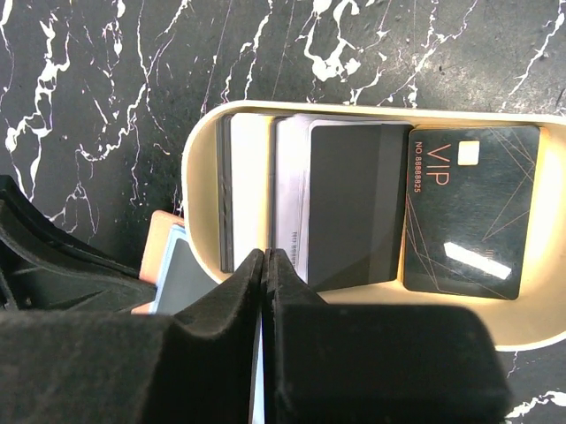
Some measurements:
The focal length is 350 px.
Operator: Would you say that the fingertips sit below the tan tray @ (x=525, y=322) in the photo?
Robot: no
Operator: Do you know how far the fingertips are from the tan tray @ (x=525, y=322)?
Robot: about 11.2 centimeters
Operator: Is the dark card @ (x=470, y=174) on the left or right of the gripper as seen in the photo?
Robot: right
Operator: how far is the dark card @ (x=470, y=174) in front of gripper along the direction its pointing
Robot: about 2.2 centimeters
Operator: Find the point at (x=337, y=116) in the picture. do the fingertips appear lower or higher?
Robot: lower
